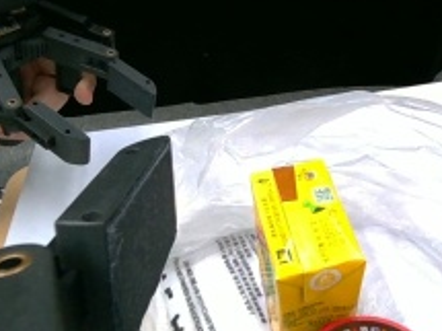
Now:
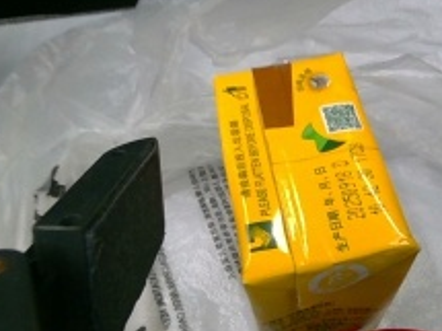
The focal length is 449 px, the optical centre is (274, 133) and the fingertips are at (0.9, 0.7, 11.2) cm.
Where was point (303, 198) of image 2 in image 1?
[305, 236]
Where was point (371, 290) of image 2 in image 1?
[343, 292]
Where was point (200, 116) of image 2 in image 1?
[230, 199]
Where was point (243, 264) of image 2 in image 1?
[274, 272]
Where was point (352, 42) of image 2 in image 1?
[330, 147]
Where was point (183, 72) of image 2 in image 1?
[220, 170]
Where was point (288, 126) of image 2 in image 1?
[294, 200]
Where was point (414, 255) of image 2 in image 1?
[364, 265]
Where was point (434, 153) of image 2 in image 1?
[390, 221]
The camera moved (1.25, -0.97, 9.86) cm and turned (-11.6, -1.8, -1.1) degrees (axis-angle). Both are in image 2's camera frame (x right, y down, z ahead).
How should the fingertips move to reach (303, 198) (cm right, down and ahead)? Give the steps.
Same point in image 1: (305, 236)
Lens distortion: small
Without the rotation = (305, 236) rotated by (11.6, 1.8, 1.1) degrees = (317, 144)
Disparity in y = 144 - 198 = -54 px
Pixels from centre = 144 - 133 = 11 px
Depth = (focal length × move down - pixels from centre × move ahead) / disparity = (449 × (-0.97) - 11 × 9.86) / (-54) = (-435.53 - 108.46) / (-54) = -543.99 / (-54) = 10.1 cm
Right of the camera = (x - centre x) × depth / focal length = (303 - 274) × 10.1 / 449 = 0.7 cm
Down from the camera = (y - centre y) × depth / focal length = (198 - 133) × 10.1 / 449 = 1.5 cm
From the fingertips = (right, down, depth) - fingertips = (0.7, 1.5, 10.1) - (0.9, 0.7, 11.2) = (-0.2, 0.8, -1.1) cm
If I closed now, would that point be between the fingertips? yes
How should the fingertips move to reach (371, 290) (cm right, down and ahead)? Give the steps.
Same point in image 1: (343, 292)
Lens distortion: small
Without the rotation = (343, 292) rotated by (11.6, 1.8, 1.1) degrees = (352, 197)
Disparity in y = 197 - 290 = -93 px
Pixels from centre = 197 - 133 = 64 px
Depth = (focal length × move down - pixels from centre × move ahead) / disparity = (449 × (-0.97) - 64 × 9.86) / (-93) = (-435.53 - 631.04) / (-93) = -1066.57 / (-93) = 11.5 cm
Right of the camera = (x - centre x) × depth / focal length = (371 - 274) × 11.5 / 449 = 2.5 cm
Down from the camera = (y - centre y) × depth / focal length = (290 - 133) × 11.5 / 449 = 4.0 cm
From the fingertips = (right, down, depth) - fingertips = (2.5, 4.0, 11.5) - (0.9, 0.7, 11.2) = (1.6, 3.3, 0.3) cm
If I closed now, would that point be between the fingertips? no
